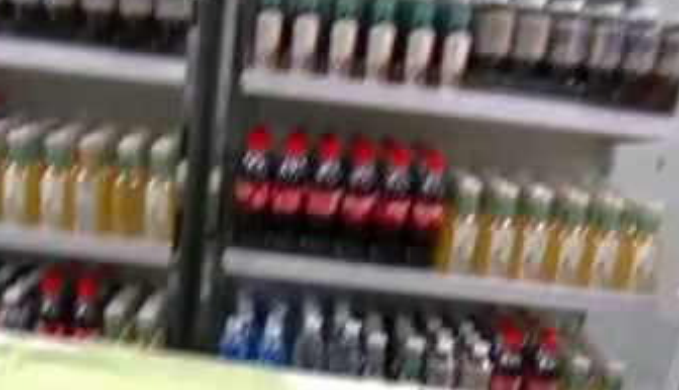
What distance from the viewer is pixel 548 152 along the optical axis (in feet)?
4.528

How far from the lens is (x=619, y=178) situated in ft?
4.549

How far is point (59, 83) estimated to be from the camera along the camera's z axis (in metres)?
1.316

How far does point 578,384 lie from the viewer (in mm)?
1237

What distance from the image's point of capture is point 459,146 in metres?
1.361

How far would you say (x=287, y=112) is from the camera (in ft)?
4.339

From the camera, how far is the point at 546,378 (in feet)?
4.044
